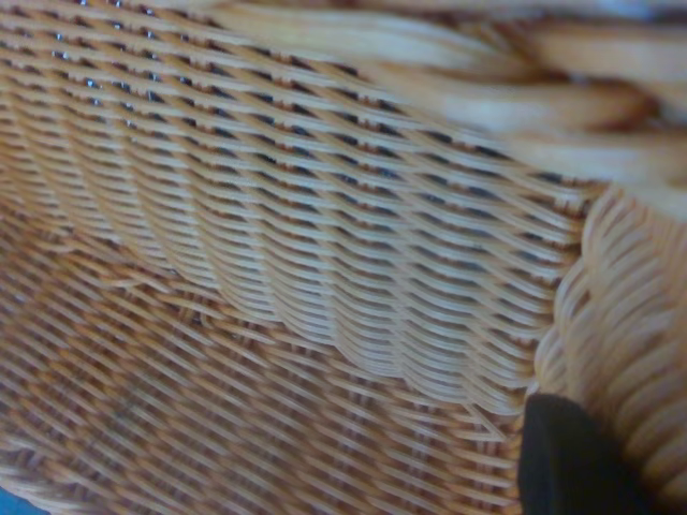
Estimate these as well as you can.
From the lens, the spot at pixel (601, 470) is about 10 cm away.
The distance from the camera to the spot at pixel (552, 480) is 10 cm.
